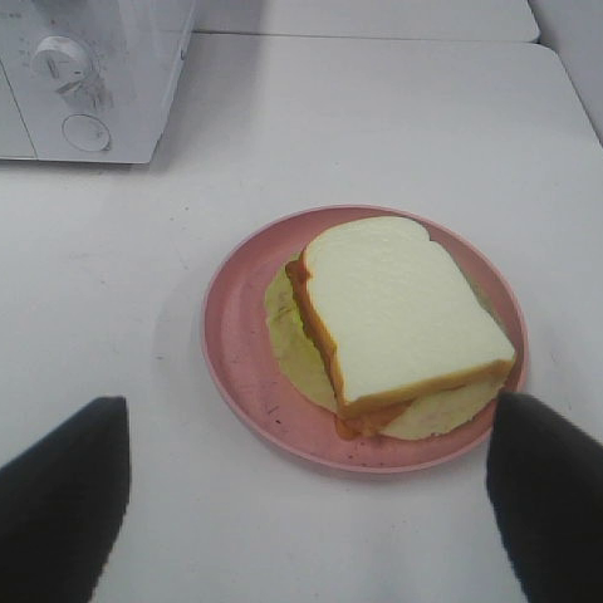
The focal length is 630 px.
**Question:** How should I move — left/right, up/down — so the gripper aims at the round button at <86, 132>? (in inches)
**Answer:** left: 6.5 in, up: 0.1 in

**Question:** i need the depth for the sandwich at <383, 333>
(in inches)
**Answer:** 14.5 in

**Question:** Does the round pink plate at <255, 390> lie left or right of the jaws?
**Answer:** left

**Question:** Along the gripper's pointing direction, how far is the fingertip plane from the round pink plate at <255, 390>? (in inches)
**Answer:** 9.5 in

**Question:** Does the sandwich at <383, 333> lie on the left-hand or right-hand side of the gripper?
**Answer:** right

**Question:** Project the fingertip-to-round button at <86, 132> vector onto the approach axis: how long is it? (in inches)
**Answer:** 15.8 in

